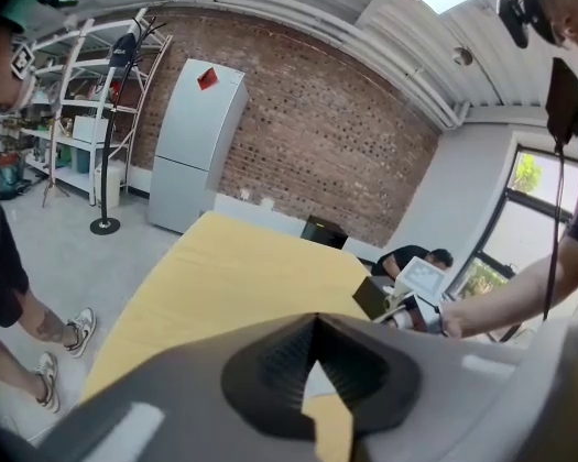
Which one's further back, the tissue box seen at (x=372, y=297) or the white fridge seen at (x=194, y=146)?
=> The white fridge is the more distant one.
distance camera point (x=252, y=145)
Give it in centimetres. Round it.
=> It's about 170 centimetres away.
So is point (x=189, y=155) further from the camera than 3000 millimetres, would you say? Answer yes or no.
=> No
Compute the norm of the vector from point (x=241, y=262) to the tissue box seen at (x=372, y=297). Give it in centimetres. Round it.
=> They're about 31 centimetres apart.
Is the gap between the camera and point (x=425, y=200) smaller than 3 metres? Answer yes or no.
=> Yes
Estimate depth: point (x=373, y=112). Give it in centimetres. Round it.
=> 156 centimetres.
